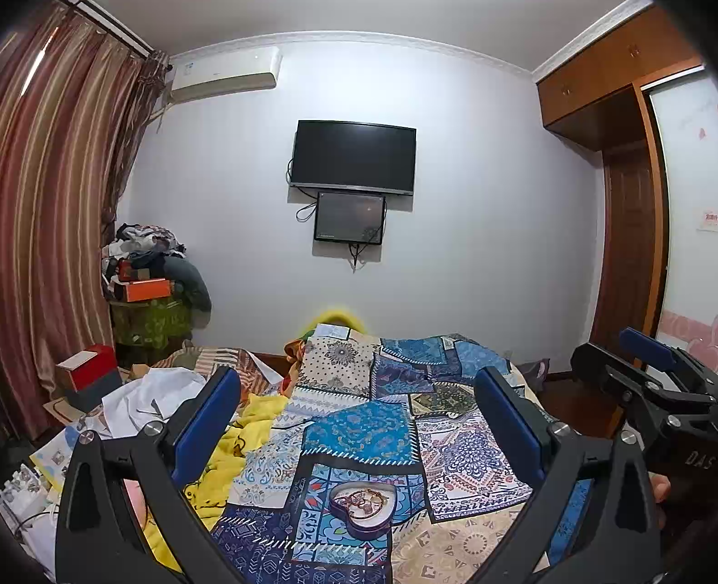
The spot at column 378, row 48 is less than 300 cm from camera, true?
yes
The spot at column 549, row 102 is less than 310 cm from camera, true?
yes
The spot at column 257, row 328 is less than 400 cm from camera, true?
yes
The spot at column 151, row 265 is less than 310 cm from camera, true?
yes
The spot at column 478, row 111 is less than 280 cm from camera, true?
yes
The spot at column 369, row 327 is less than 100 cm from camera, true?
no
